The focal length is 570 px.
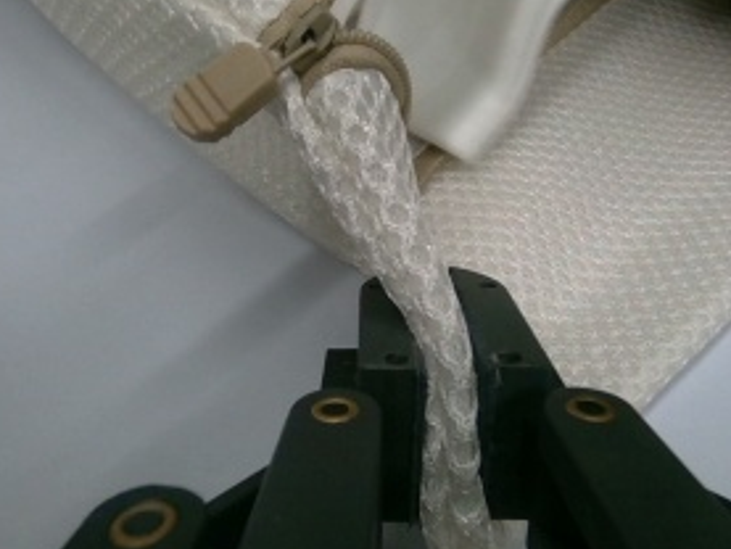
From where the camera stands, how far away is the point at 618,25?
18.7 centimetres

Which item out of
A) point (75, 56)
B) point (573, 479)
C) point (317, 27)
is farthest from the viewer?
point (75, 56)

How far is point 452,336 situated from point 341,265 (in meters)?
0.038

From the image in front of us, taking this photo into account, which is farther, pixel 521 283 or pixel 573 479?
pixel 521 283

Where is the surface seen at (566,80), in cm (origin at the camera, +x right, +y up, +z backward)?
(6.1, 5.9, -17.4)

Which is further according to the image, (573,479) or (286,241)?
(286,241)

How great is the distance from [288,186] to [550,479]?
0.223 feet

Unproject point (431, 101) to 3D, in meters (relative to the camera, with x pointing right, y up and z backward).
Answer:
(0.015, 0.038, -0.129)

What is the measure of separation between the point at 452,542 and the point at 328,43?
0.074m

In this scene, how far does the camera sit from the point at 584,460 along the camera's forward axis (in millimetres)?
61

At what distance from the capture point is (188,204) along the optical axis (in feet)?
0.416

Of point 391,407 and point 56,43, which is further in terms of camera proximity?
point 56,43

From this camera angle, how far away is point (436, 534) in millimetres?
82

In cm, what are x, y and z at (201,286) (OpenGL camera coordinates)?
(-3.5, -0.3, -12.3)

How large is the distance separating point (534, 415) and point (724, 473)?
0.249 feet

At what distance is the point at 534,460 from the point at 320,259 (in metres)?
0.057

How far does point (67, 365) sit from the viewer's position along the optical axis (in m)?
0.110

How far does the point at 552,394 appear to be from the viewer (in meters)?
0.072

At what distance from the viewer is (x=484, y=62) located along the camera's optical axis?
0.129 m

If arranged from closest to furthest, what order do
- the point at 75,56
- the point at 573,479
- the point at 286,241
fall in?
the point at 573,479
the point at 286,241
the point at 75,56

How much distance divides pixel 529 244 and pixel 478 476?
0.070 meters

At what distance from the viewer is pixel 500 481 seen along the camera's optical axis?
0.255 ft

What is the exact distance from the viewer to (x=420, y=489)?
8.2 cm
